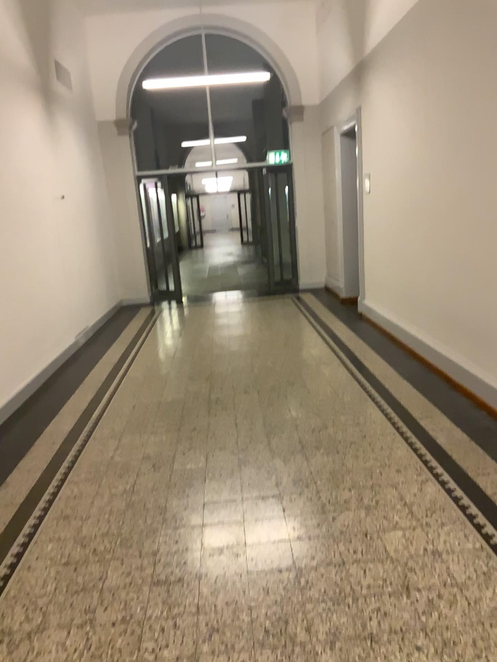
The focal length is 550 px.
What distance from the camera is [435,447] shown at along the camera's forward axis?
10.5ft

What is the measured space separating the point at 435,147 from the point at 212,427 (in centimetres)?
273

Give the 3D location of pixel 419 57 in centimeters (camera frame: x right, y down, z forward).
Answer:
(140, -218, 452)

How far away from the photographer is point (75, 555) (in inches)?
97.0

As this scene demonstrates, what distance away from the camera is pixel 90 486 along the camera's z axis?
3.08 m

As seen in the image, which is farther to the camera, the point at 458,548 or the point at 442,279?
the point at 442,279

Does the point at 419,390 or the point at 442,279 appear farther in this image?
the point at 442,279

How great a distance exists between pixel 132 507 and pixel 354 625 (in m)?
1.32

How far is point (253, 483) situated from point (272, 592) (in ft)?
2.81

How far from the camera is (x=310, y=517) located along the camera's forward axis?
8.60 feet

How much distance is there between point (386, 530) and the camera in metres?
2.48

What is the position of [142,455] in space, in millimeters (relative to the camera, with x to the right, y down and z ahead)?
(-650, 814, 3426)

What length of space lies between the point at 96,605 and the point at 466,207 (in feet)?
11.2

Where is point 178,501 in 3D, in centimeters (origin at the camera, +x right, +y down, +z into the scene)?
(-35, 92, 285)

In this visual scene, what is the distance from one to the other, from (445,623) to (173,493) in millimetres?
1481

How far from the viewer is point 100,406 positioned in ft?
14.3

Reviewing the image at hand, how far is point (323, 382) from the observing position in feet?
14.7

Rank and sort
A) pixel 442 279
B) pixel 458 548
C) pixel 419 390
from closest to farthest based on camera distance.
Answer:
pixel 458 548 < pixel 419 390 < pixel 442 279

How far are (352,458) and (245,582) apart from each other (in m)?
1.17

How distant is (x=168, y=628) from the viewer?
6.53 ft

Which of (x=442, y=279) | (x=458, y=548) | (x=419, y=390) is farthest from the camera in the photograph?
(x=442, y=279)

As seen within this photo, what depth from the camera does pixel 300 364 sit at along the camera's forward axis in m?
4.99
